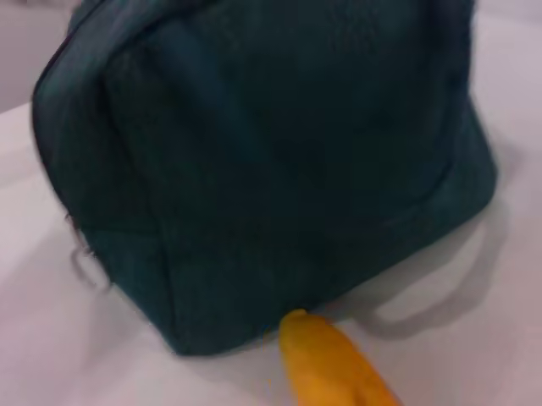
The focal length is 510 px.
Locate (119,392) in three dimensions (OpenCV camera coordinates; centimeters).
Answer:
(-9.4, 11.2, 31.1)

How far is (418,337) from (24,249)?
330 mm

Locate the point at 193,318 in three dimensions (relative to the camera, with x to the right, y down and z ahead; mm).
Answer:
(-48, 65, 296)

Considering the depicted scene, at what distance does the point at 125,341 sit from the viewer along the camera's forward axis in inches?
13.39

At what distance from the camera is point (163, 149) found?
0.749ft

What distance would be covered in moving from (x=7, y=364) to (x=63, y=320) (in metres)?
0.043

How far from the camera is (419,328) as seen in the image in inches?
11.99

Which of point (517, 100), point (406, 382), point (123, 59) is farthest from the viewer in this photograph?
point (517, 100)

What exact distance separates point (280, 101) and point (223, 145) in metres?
0.032

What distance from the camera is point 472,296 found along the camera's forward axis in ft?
1.033

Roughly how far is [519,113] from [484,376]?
256 millimetres

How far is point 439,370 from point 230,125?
17.5 centimetres

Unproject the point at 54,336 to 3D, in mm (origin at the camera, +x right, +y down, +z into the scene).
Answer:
(-152, 90, 355)

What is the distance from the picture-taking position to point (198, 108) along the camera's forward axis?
0.717 feet

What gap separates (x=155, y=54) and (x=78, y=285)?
0.242 m

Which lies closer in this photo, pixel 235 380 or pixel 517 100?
pixel 235 380

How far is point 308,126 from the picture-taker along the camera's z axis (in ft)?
0.772

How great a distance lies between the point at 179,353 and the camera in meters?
0.314

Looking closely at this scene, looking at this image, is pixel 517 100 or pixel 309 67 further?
pixel 517 100

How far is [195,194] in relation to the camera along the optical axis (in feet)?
0.805

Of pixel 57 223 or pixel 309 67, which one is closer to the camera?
pixel 309 67

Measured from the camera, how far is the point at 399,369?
287 millimetres

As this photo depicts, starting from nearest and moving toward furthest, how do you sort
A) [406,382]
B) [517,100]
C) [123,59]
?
[123,59]
[406,382]
[517,100]
